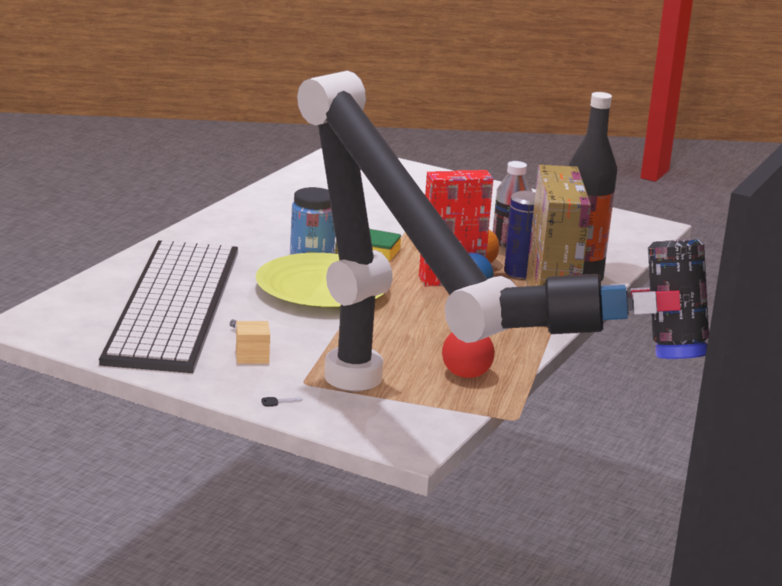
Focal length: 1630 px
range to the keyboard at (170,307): 2.37 meters
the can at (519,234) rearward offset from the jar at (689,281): 0.79 meters
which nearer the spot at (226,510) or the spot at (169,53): the spot at (226,510)
